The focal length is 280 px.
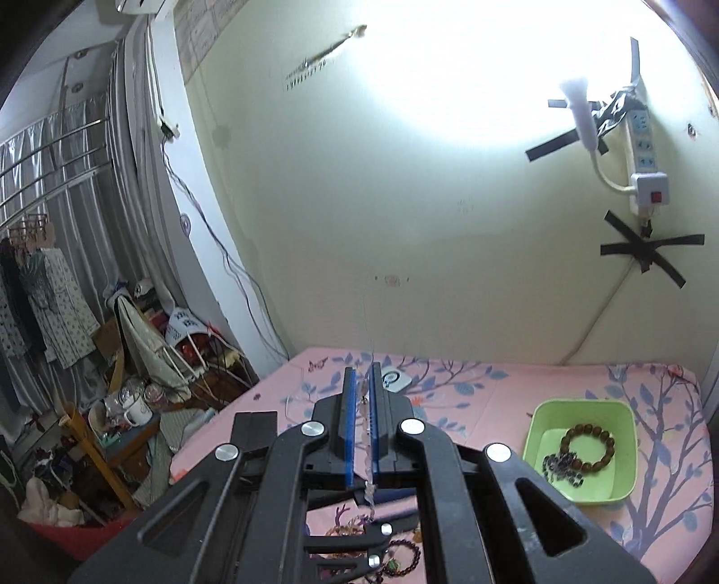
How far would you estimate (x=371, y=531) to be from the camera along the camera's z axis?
150 mm

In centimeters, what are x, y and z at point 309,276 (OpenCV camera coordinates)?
(-14.0, -7.9, 74.6)

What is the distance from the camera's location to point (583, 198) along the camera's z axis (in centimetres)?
29.5

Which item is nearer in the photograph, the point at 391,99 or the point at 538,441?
the point at 538,441

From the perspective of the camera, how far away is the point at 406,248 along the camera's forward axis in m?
0.533

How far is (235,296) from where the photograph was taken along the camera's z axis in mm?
896

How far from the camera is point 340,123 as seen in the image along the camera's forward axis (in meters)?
0.465

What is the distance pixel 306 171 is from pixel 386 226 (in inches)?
9.23

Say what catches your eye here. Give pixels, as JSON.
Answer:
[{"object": "small dark chain", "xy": [562, 467]}]

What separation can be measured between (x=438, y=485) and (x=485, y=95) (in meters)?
0.477

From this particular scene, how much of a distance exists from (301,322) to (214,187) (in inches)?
22.53

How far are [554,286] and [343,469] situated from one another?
0.473 meters

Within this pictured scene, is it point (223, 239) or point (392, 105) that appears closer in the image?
point (392, 105)

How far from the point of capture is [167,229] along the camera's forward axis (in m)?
0.832

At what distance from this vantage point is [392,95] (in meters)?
0.382

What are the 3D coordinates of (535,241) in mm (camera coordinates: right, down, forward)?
(285, -105, 379)

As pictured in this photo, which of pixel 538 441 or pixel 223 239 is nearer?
pixel 538 441

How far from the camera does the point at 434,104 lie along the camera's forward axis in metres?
0.357
